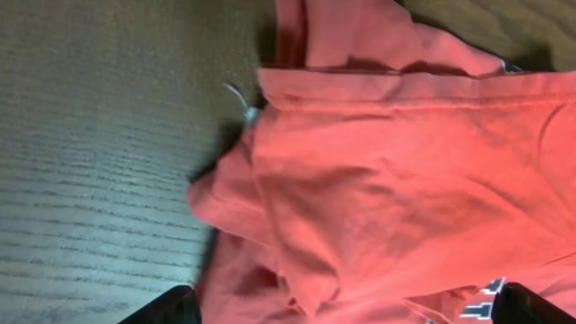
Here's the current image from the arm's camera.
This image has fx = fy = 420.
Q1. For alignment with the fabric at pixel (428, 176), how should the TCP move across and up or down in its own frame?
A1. right: 46 mm and down: 41 mm

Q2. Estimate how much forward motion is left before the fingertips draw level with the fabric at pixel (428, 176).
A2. 138 mm

